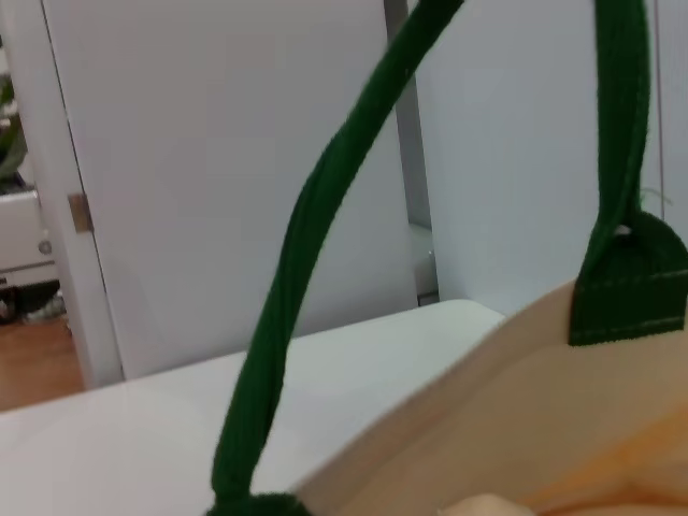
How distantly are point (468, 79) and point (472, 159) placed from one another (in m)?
0.092

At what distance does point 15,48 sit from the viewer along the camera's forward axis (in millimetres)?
677

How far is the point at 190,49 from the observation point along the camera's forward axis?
29.11 inches

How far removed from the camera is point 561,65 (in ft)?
1.926

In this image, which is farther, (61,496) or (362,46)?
(362,46)

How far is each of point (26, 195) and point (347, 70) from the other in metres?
1.979

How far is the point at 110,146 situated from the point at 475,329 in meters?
0.463

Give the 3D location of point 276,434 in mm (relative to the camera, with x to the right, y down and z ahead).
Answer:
(-67, 159, 592)

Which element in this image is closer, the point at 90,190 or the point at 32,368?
the point at 90,190

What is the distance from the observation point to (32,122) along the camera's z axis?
69.6cm

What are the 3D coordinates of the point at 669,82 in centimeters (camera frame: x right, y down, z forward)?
(22.9, -12.8, 47.5)

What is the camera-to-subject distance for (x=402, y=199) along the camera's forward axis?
0.890 m

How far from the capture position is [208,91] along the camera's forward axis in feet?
2.476

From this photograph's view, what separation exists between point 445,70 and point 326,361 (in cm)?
37.6

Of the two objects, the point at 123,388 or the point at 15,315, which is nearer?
the point at 123,388

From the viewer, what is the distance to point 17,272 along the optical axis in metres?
2.448

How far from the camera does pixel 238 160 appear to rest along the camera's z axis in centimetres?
78.3

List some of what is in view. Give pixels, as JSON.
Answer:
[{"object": "green handle", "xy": [292, 276]}]
